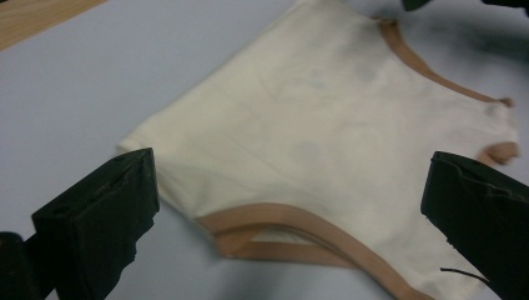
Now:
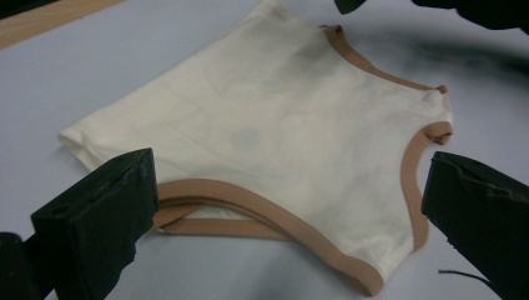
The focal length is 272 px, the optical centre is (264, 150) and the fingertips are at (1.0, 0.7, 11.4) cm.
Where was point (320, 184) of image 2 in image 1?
[385, 208]
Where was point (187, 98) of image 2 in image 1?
[241, 102]
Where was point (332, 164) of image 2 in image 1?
[396, 186]
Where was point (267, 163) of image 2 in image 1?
[330, 182]
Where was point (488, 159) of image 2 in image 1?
out of view
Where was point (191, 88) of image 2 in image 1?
[243, 90]
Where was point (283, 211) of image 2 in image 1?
[350, 239]
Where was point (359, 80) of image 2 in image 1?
[418, 87]
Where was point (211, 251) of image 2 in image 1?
[279, 278]
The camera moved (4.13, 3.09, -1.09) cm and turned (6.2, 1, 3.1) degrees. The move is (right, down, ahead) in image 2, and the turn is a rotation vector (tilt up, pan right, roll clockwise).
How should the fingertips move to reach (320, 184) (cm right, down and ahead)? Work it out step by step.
Same point in image 1: (385, 208)
Lens distortion: small
Corrected for the turn = (385, 208) rotated by (-6.2, -1, -3.1) degrees = (386, 232)
Disparity in x = 386 − 320 = 66 px
Pixels from centre = 386 − 264 = 122 px
Depth = (focal length × move right − pixels from centre × move ahead) ÷ disparity = (272 × 4.13 − 122 × (-1.09)) ÷ 66 = (1123.36 − (-132.98)) ÷ 66 = 1256.34 ÷ 66 = 19.0 cm
Right of the camera = (x − centre x) × depth ÷ focal length = (320 − 264) × 19.0 ÷ 272 = 3.9 cm
Down from the camera = (y − centre y) × depth ÷ focal length = (184 − 150) × 19.0 ÷ 272 = 2.4 cm
From the fingertips = (right, down, depth) − fingertips = (3.9, 2.4, 19.0) − (1.0, 0.7, 11.4) = (2.9, 1.7, 7.6) cm
Is that point where the fingertips would close? no
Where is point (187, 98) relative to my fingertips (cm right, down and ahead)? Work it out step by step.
Same point in image 1: (241, 102)
Lens distortion: small
Corrected for the turn = (241, 102) rotated by (-6.2, -1, -3.1) degrees = (235, 133)
Disparity in x = 235 − 187 = 48 px
Pixels from centre = 235 − 264 = -29 px
Depth = (focal length × move right − pixels from centre × move ahead) ÷ disparity = (272 × 4.13 − (-29) × (-1.09)) ÷ 48 = (1123.36 − 31.61) ÷ 48 = 1091.75 ÷ 48 = 22.7 cm
Right of the camera = (x − centre x) × depth ÷ focal length = (187 − 264) × 22.7 ÷ 272 = -6.4 cm
Down from the camera = (y − centre y) × depth ÷ focal length = (98 − 150) × 22.7 ÷ 272 = -4.3 cm
From the fingertips = (right, down, depth) − fingertips = (-6.4, -4.3, 22.7) − (1.0, 0.7, 11.4) = (-7.4, -5.0, 11.3) cm
Is that point where the fingertips would close? no
